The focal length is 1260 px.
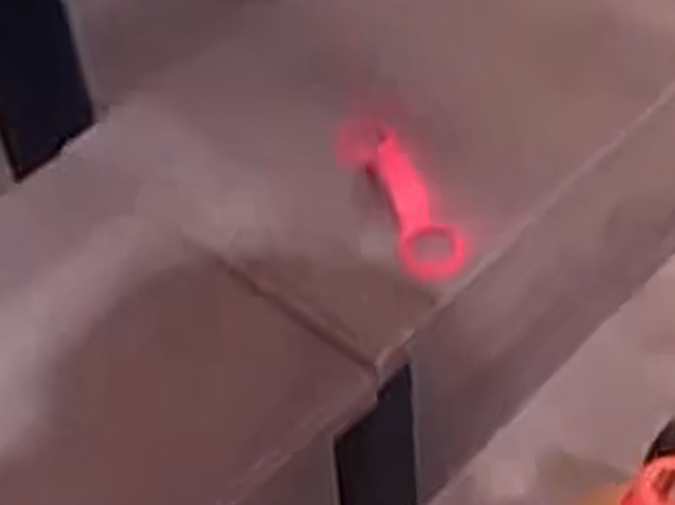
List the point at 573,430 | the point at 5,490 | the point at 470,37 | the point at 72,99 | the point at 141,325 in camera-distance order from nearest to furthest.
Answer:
the point at 5,490 < the point at 141,325 < the point at 72,99 < the point at 573,430 < the point at 470,37

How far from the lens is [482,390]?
0.829 m

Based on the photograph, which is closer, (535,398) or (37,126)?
(37,126)

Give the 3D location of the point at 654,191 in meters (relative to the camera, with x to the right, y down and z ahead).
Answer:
(0.219, -0.043, 0.866)

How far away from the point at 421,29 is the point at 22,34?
44.0 cm

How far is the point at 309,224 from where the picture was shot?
0.771 m

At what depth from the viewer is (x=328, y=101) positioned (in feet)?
3.623

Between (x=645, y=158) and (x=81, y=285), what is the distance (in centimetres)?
37.0

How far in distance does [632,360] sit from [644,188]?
5.92 inches

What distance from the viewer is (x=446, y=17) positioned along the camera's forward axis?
3.680ft

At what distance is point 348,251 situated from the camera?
2.495 feet

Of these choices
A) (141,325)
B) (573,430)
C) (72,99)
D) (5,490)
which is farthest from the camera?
(573,430)

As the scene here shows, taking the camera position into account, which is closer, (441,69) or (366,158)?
(366,158)

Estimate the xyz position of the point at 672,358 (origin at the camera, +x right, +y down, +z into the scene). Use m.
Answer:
(0.257, 0.081, 0.950)

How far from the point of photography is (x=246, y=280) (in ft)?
2.407

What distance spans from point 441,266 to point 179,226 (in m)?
0.159

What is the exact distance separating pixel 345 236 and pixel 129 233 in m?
0.127

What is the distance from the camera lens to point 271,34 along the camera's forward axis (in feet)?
3.424

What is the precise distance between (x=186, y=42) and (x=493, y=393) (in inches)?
15.33

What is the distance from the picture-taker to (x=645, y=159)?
830 mm

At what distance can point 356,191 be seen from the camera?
2.571ft

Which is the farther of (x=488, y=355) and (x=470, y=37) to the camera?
(x=470, y=37)

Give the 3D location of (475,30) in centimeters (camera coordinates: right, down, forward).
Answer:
(12.5, -19.9, 115.6)
